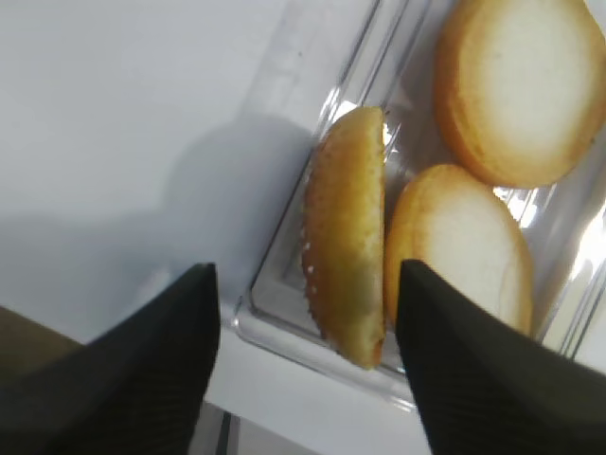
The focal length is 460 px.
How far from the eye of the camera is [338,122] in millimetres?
166

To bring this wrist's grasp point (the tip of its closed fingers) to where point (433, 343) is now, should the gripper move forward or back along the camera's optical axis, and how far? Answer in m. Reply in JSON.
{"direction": "back", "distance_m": 0.027}

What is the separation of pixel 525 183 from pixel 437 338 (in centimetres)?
14.1

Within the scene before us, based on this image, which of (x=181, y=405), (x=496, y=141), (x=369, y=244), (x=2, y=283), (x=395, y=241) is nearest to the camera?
(x=181, y=405)

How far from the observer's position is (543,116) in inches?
8.15

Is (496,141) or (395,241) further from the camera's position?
(496,141)

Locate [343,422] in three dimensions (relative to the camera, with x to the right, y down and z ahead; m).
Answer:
(0.020, 0.109, 0.236)

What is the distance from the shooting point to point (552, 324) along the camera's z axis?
0.793 feet

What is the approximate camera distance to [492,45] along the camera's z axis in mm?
192

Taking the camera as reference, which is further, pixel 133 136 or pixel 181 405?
pixel 133 136

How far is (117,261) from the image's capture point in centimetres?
22.6

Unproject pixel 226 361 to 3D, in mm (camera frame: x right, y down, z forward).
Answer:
(-38, 77, 230)

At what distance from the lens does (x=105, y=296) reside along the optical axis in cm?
22.5

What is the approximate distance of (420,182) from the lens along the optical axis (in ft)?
0.620

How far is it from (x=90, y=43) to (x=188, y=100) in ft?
0.174

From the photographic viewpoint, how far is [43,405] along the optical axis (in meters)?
0.059

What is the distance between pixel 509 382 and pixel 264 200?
0.176 metres

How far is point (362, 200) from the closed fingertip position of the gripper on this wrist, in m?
0.037

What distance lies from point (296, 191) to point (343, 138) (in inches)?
3.24

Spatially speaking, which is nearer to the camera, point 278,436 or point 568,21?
point 568,21

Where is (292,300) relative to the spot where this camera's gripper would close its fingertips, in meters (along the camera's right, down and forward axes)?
(-0.007, 0.019, 0.111)

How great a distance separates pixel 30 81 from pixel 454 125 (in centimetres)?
19.6

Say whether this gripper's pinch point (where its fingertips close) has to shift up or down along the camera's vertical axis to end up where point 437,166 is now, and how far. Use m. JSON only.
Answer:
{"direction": "up", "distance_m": 0.045}

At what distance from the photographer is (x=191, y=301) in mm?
96

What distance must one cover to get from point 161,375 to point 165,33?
19.1 centimetres

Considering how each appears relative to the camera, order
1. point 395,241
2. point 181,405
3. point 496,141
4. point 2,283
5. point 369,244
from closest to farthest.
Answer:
point 181,405, point 369,244, point 395,241, point 496,141, point 2,283

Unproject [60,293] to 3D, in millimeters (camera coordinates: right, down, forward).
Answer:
(-117, 42, 224)
